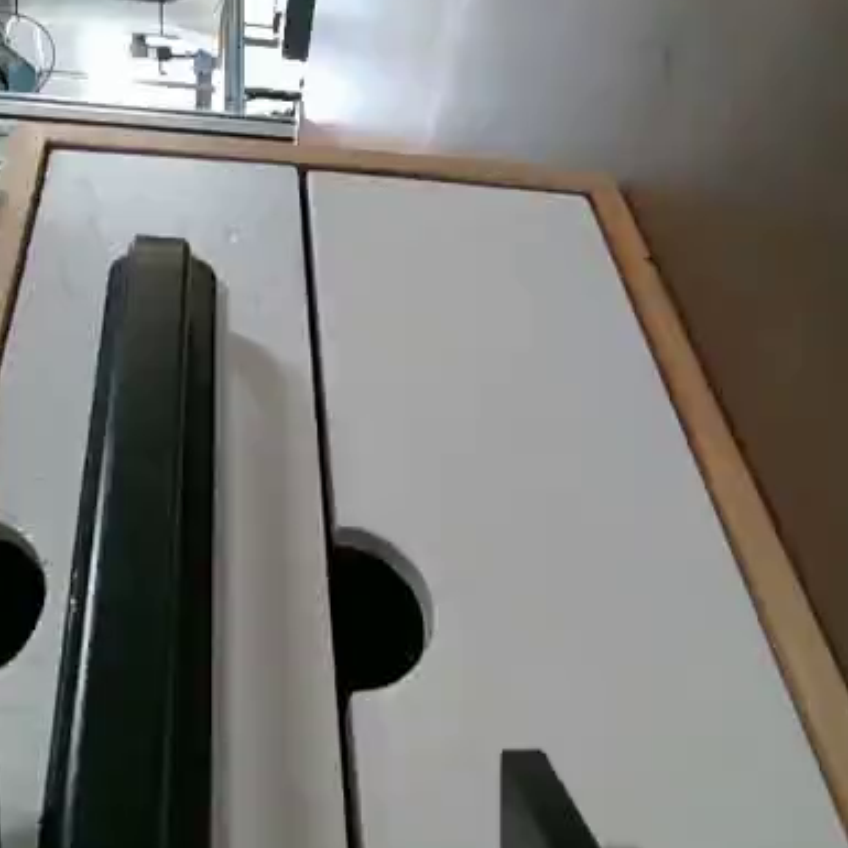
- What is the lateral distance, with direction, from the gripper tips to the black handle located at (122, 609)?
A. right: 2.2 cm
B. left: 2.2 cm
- B
